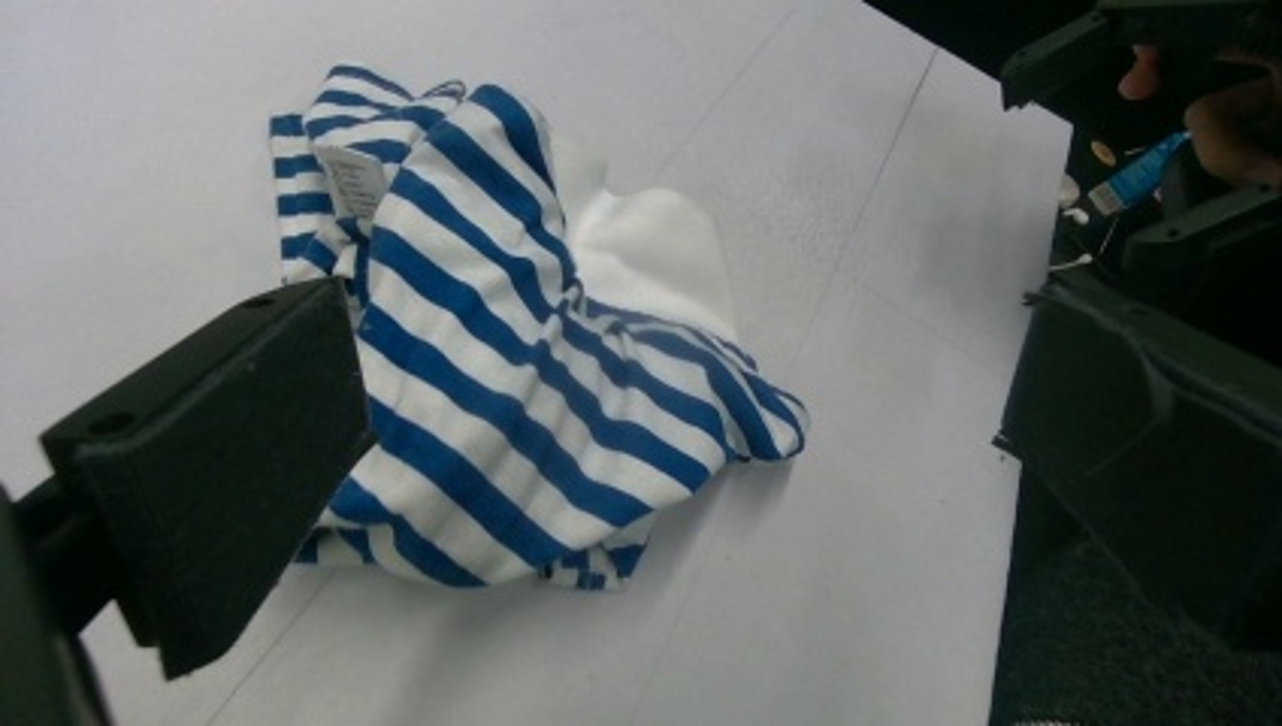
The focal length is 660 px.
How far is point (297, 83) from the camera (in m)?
0.265
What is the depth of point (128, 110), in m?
0.236
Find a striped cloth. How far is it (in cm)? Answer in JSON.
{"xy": [515, 346], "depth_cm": 17.3}
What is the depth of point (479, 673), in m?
0.178
